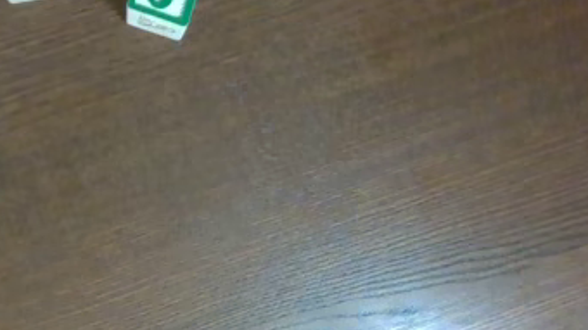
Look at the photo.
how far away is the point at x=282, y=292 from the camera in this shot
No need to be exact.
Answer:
about 0.32 metres
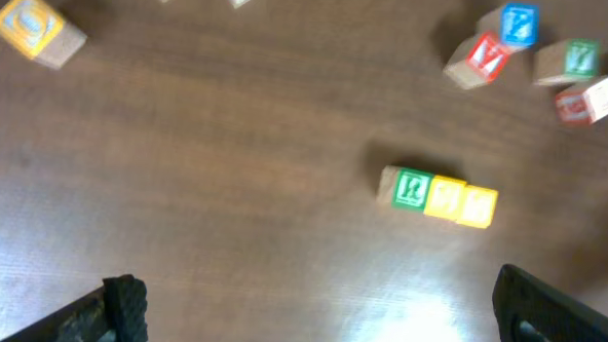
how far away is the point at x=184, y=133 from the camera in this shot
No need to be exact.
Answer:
about 0.26 metres
